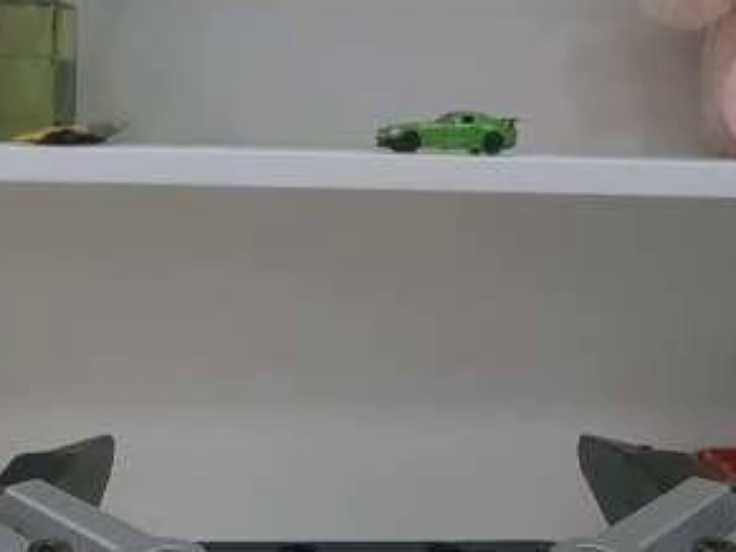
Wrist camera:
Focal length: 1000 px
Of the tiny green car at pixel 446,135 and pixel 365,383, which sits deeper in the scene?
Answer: pixel 365,383
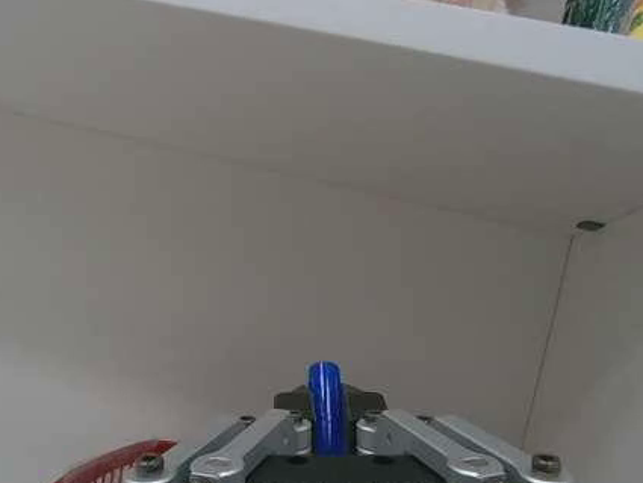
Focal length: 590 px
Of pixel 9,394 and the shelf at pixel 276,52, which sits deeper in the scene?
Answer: pixel 9,394
